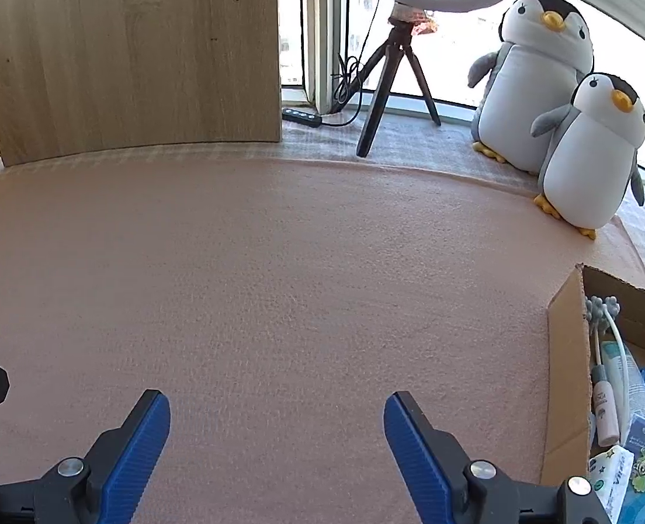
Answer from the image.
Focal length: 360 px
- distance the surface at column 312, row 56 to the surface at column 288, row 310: 0.411m
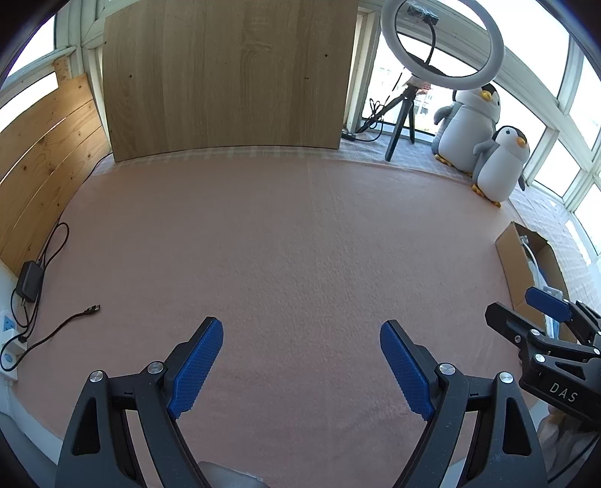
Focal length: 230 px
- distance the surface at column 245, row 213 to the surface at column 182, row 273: 0.124m
